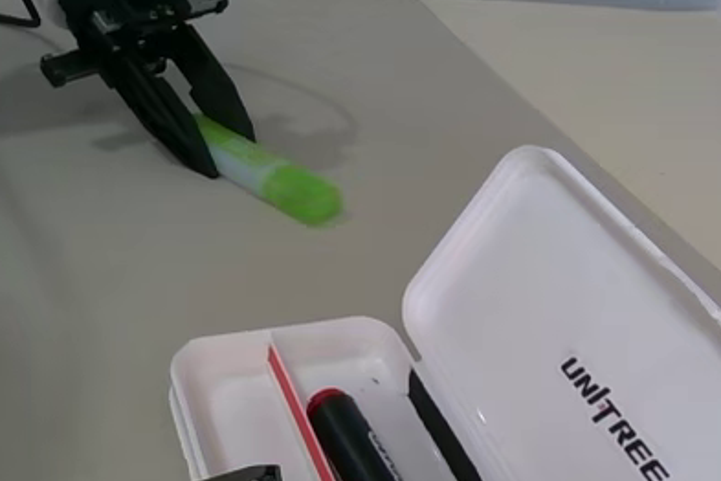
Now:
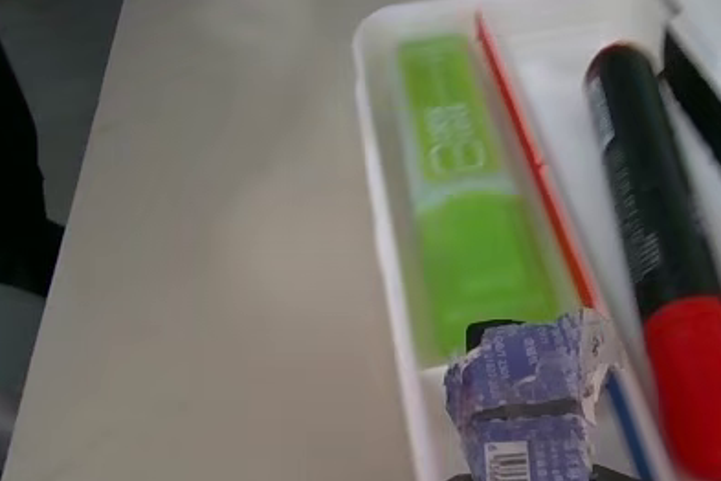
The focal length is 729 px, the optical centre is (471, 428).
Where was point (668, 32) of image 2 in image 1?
[413, 373]
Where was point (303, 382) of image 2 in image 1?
out of view
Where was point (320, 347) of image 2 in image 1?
out of view
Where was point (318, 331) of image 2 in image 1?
out of view
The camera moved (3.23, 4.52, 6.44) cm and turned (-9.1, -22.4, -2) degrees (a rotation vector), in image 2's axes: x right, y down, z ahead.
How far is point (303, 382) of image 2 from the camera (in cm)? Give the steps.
Match in image 1: out of view, so can't triangulate
Depth by eye ≈ 16.5 cm
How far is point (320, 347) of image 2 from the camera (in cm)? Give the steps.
Match in image 1: out of view, so can't triangulate
Depth by eye ≈ 17.0 cm
